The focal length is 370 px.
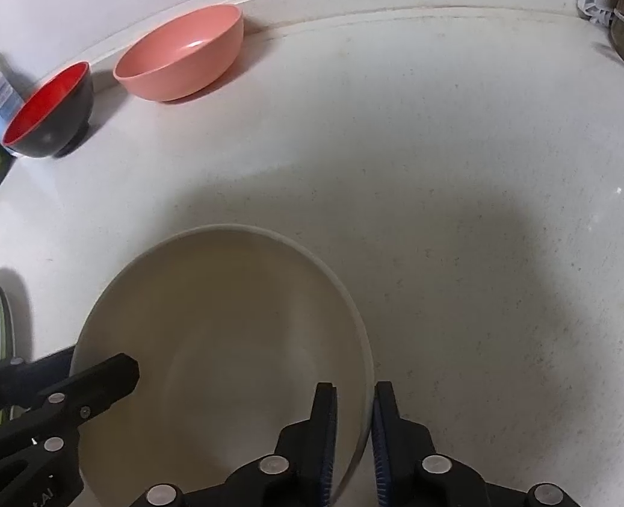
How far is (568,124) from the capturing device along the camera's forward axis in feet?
0.704

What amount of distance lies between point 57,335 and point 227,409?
5.84 inches

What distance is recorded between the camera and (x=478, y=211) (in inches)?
7.50

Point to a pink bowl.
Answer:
(179,51)

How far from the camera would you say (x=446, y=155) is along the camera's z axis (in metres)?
0.216

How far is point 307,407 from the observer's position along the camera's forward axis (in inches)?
6.09

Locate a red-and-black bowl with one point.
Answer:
(50,111)

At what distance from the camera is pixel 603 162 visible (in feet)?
0.632

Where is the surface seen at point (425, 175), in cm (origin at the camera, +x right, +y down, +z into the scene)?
(6.7, -4.7, 21.0)

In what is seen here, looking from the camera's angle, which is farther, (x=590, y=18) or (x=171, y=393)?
(x=590, y=18)

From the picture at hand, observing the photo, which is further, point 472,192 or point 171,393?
point 472,192

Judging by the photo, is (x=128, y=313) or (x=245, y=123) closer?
(x=128, y=313)

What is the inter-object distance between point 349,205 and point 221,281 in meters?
0.085

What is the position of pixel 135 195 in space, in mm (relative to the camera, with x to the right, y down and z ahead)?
(-134, -46, 257)

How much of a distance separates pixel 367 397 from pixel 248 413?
78mm

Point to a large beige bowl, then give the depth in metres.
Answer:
(227, 331), 0.176 metres

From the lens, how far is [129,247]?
23.1 cm

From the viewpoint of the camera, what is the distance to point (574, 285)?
157 millimetres

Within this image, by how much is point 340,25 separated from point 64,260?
33.5cm

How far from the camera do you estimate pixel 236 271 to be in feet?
0.540
